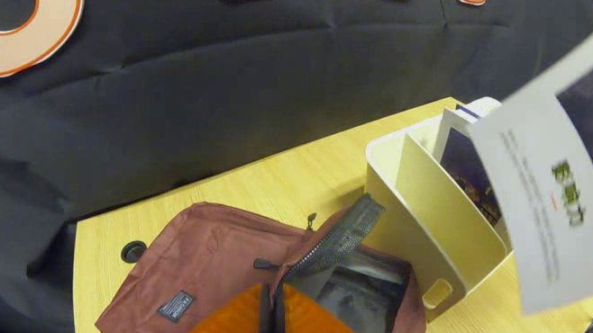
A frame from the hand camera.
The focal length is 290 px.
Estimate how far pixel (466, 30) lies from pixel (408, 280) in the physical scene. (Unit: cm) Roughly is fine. Roughly 74 cm in a straight line.
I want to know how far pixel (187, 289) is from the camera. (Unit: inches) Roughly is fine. About 13 in from the camera.
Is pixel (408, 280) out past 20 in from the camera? no
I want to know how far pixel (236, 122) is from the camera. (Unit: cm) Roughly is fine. 52 cm from the camera.
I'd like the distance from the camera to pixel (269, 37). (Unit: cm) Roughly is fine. 41 cm from the camera.
